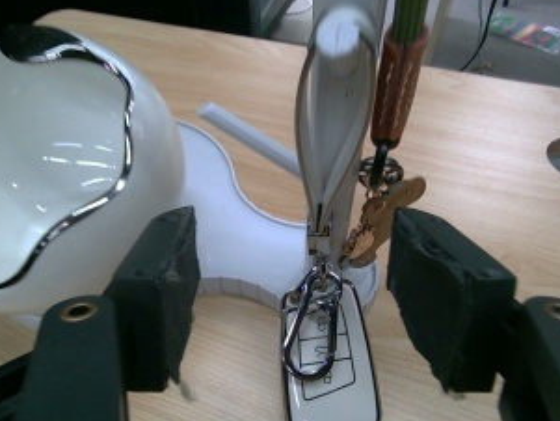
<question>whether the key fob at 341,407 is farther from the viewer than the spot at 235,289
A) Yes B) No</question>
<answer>B</answer>
